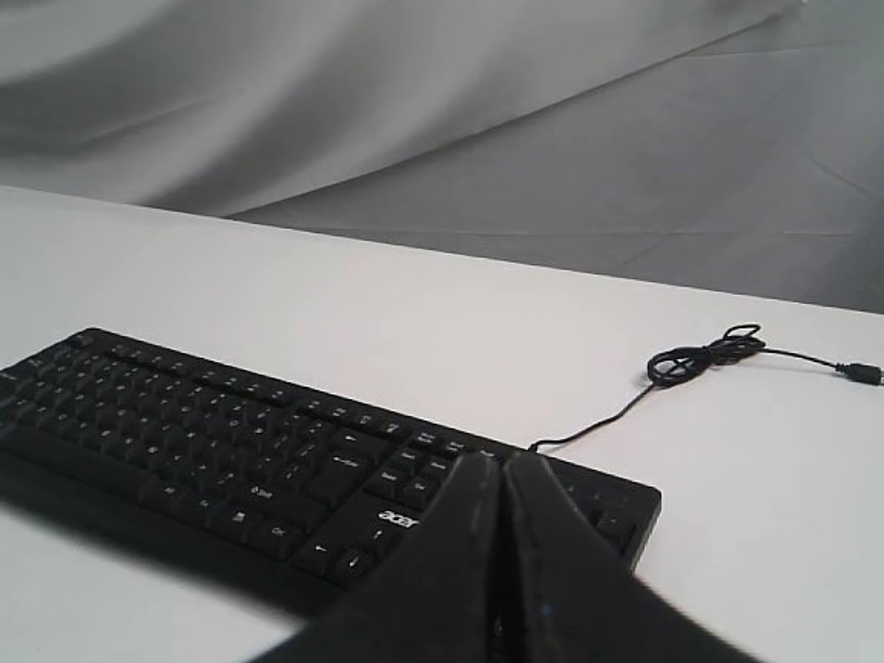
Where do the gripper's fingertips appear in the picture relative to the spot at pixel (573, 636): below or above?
In the picture, the gripper's fingertips are above the spot at pixel (573, 636).
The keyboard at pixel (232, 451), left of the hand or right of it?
My answer: left.
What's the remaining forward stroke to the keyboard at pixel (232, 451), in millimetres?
Roughly 279 millimeters.
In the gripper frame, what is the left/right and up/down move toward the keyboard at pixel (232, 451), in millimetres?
The gripper should go 143 millimeters left and 135 millimeters down.
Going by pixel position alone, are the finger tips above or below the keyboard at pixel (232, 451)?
The finger tips appear below the keyboard at pixel (232, 451) in the picture.
